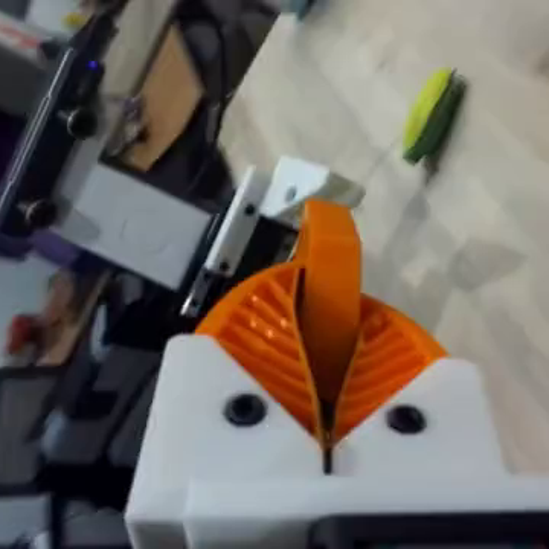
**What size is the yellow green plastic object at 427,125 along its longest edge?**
8.6 cm

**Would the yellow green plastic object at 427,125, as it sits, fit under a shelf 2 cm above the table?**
no

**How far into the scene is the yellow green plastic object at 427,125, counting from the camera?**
48.1 cm

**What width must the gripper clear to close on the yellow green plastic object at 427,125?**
3.5 cm

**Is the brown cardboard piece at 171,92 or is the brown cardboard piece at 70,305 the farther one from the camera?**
the brown cardboard piece at 70,305

